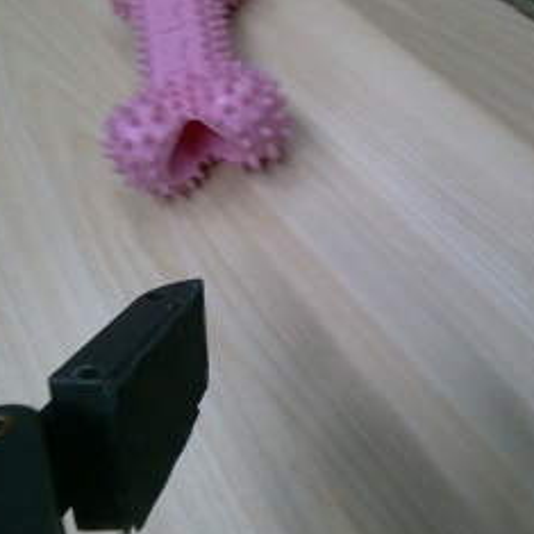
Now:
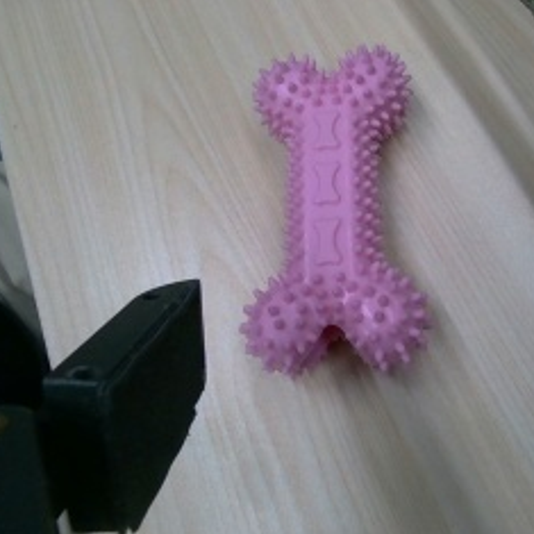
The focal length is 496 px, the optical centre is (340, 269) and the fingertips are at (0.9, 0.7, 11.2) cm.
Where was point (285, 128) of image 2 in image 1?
out of view
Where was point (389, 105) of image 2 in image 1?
out of view
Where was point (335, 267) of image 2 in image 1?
[185, 71]
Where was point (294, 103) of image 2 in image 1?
out of view
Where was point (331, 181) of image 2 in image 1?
[174, 13]
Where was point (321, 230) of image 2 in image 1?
[168, 49]
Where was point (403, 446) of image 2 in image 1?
[290, 236]
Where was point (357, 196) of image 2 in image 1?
[201, 19]
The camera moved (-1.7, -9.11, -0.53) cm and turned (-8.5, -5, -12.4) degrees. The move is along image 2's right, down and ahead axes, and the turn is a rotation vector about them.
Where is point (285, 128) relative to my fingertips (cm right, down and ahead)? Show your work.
In image 1: out of view, so can't triangulate
Estimated depth ≈ 17.8 cm
Right of the camera = (x - centre x) * depth / focal length = (285 - 340) * 17.8 / 496 = -2.0 cm
Down from the camera = (y - centre y) * depth / focal length = (128 - 269) * 17.8 / 496 = -5.1 cm
Offset = (right, down, depth) - fingertips = (-2.0, -5.1, 17.8) - (0.9, 0.7, 11.2) = (-2.9, -5.8, 6.6) cm
Between the fingers? no
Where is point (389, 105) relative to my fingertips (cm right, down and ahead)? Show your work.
In image 1: out of view, so can't triangulate
Estimated depth ≈ 17.6 cm
Right of the camera = (x - centre x) * depth / focal length = (389 - 340) * 17.6 / 496 = 1.7 cm
Down from the camera = (y - centre y) * depth / focal length = (105 - 269) * 17.6 / 496 = -5.8 cm
Offset = (right, down, depth) - fingertips = (1.7, -5.8, 17.6) - (0.9, 0.7, 11.2) = (0.8, -6.5, 6.4) cm
Between the fingers? no
